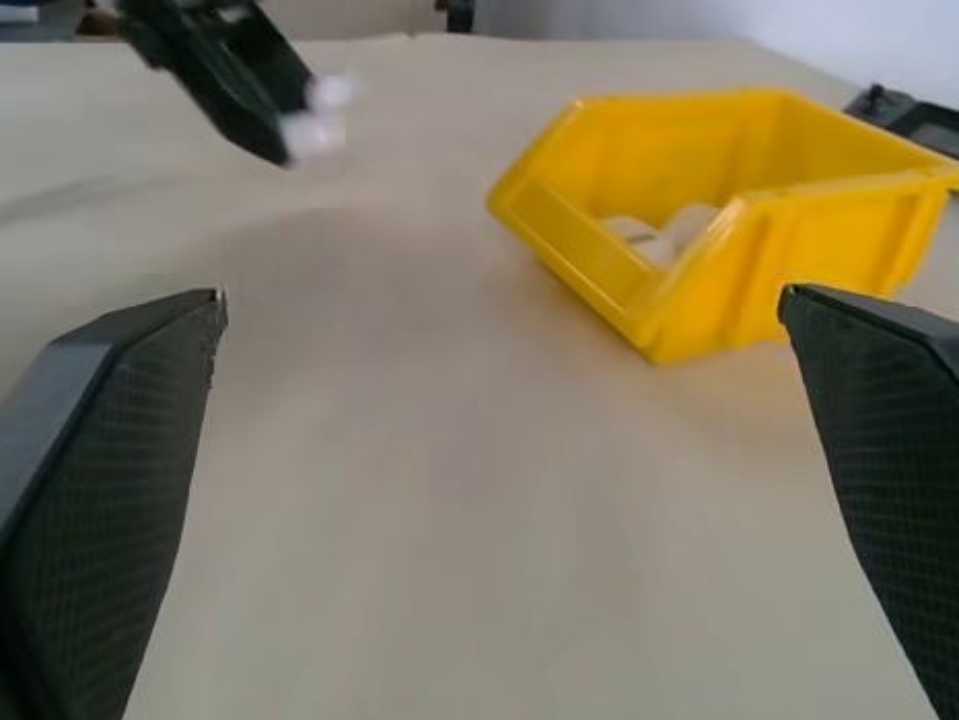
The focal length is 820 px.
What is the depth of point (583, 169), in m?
0.401
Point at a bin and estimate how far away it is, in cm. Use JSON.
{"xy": [828, 200], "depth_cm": 32.0}
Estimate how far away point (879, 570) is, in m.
0.080
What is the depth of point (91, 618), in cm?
6.5
